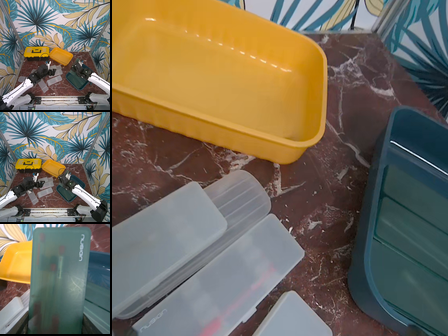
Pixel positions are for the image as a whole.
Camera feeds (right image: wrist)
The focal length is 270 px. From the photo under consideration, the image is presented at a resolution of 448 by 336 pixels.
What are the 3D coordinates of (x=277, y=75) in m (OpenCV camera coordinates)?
(-0.007, -0.164, 0.523)

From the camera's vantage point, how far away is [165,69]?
0.44 m

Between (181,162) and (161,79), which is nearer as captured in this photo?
(181,162)

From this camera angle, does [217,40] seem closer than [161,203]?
No

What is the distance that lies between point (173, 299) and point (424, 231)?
365 mm

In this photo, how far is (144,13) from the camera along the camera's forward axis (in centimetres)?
46.1

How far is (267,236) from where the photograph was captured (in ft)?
1.09

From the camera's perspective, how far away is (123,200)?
318mm

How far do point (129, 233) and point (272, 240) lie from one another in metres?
0.16

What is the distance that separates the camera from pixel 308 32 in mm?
696

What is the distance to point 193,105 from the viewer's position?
42.3 centimetres

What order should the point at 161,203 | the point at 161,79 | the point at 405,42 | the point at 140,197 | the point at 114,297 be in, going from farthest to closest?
the point at 405,42, the point at 161,79, the point at 140,197, the point at 161,203, the point at 114,297

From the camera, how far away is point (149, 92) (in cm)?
40.6

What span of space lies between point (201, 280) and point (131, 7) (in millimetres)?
416

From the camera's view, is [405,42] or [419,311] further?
[405,42]

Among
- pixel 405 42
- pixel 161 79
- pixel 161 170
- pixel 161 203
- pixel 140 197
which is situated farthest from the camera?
pixel 405 42

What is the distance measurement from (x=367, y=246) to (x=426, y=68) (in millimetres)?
607

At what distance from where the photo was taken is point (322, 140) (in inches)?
19.14

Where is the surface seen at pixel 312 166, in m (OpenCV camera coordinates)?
(0.052, 0.000, 0.447)

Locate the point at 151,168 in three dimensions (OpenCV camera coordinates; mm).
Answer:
(-174, 1, 352)

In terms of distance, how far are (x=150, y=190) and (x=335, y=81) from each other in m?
0.43

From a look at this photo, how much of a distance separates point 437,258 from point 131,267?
0.41 metres

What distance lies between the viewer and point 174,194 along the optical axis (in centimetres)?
29.7
